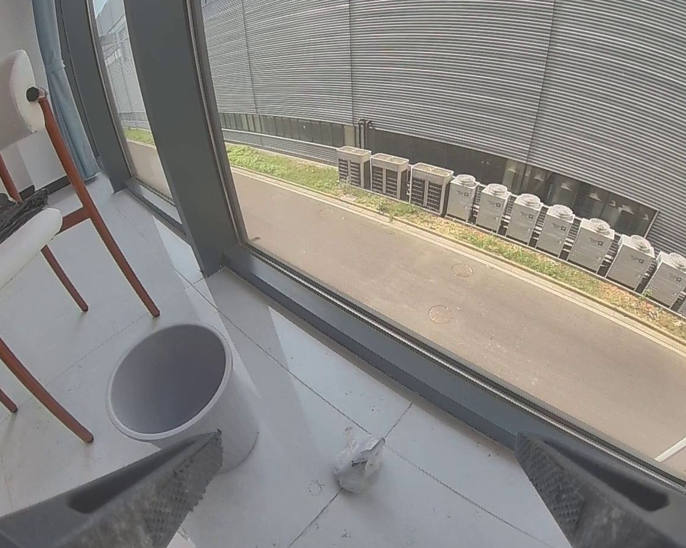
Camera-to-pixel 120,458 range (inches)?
approx. 21.6 in
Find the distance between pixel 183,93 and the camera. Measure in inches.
approx. 28.8 in
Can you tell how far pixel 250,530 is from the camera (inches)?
approx. 17.7 in
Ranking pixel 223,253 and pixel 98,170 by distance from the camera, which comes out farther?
pixel 98,170
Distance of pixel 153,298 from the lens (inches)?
approx. 38.3 in
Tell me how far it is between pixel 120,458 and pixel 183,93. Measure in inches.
approx. 35.8 in
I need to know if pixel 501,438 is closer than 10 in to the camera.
no
